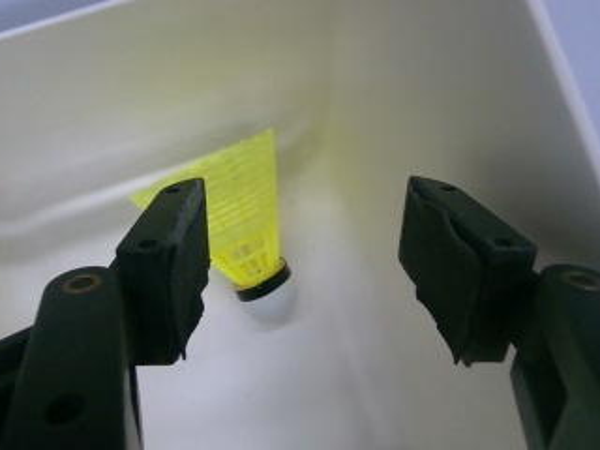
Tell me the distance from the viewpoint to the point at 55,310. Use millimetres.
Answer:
64 millimetres.
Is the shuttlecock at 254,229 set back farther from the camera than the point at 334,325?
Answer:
No.
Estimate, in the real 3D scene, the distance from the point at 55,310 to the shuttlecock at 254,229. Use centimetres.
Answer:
11.3 centimetres.
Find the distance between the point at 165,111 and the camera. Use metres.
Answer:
0.184 metres.
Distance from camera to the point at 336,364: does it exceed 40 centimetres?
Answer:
No.
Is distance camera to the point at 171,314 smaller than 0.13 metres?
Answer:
Yes.
